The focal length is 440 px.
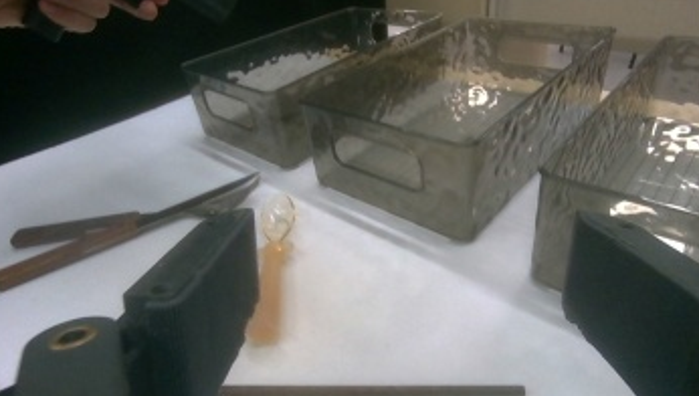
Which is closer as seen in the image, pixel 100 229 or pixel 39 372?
pixel 39 372

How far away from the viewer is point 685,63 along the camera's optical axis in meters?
0.357

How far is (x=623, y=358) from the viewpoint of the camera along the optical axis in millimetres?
77

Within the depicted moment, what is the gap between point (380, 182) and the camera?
12.56 inches

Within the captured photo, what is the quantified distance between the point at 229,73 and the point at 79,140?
0.198m

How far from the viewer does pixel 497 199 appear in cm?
30.1

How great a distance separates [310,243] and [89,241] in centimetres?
17.1

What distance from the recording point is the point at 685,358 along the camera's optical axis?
0.208 ft

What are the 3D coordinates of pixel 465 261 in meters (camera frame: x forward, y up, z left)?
(0.280, -0.041, -0.076)

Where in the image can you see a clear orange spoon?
[271, 273]

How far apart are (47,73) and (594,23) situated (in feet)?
4.733

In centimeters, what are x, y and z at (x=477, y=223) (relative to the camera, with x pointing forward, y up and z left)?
(28.9, -1.7, -8.6)

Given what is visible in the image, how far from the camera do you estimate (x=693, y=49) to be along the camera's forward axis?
34.9 centimetres

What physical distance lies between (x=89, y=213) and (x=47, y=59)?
30.1 centimetres

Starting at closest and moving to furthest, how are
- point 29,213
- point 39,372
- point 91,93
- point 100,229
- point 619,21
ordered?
point 39,372 → point 100,229 → point 29,213 → point 91,93 → point 619,21

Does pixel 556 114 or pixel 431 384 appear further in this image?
pixel 556 114

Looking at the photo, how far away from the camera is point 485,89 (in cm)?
49.6

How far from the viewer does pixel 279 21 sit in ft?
2.704
